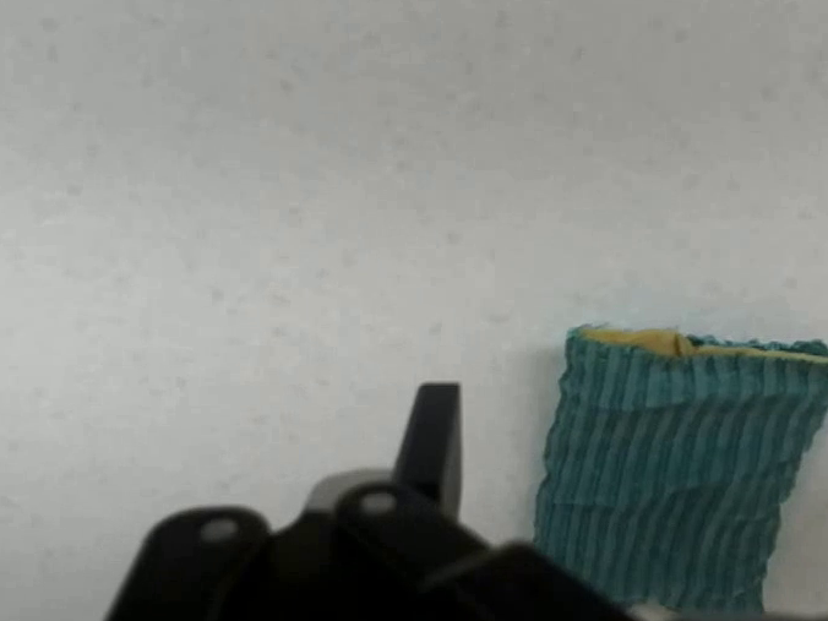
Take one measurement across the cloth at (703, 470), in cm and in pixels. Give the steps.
Physical size ≈ 7.8 cm
Edges: (544, 448), (794, 483)
Size in the image = √((794 − 544)² + (483 − 448)²) = 252 px
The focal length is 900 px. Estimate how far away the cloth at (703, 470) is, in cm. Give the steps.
Distance from the camera = focal length × physical size / size in the image = 900 × 7.8 / 252 = 27.9 cm
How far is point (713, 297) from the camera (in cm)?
27.6
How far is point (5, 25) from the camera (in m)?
0.255
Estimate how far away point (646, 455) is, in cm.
26.8
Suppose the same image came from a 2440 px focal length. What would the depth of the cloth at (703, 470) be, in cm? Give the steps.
Distance from the camera = focal length × physical size / size in the image = 2440 × 7.8 / 252 = 75.5 cm
